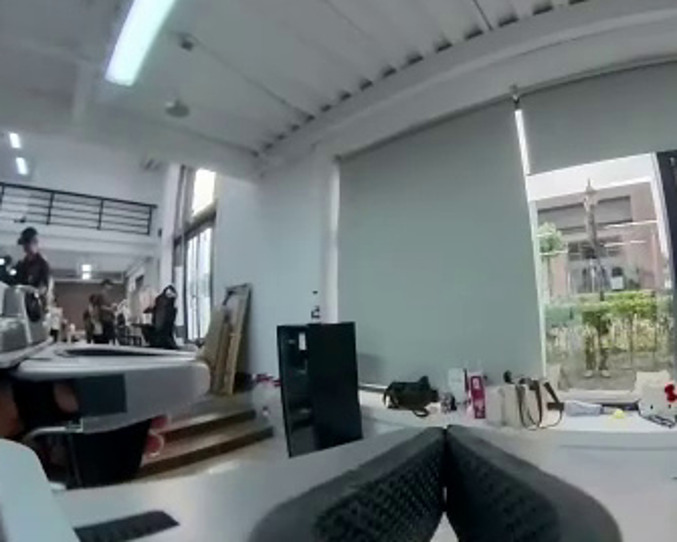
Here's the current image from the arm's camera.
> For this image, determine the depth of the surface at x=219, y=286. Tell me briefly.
Maybe 14.4 feet.
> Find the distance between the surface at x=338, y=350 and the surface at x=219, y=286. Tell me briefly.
Estimated: 9.3 feet.
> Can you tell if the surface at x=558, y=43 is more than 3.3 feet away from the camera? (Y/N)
Y.
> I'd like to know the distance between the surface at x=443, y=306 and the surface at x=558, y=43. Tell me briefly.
Looks like 6.7 feet.
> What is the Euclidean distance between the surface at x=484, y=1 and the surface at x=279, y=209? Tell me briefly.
Estimated: 8.9 feet.
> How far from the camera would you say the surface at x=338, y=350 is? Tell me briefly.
7.0 feet or so.
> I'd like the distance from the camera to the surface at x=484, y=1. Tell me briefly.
Roughly 4.7 feet from the viewpoint.
